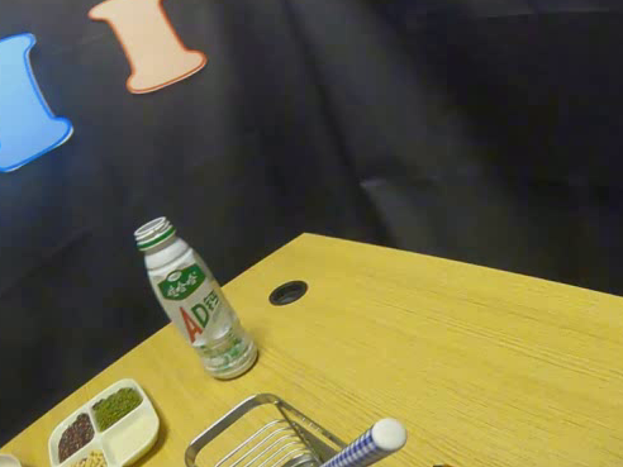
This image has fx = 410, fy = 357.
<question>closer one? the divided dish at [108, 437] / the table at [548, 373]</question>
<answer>table</answer>
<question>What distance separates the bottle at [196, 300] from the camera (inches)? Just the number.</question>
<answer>14.3</answer>
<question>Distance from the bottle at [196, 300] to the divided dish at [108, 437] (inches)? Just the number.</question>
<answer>7.8</answer>
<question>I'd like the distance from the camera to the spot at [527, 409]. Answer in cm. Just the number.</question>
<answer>23.3</answer>
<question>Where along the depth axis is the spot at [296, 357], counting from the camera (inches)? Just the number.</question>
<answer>16.0</answer>
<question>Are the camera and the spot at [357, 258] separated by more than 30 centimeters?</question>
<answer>Yep</answer>
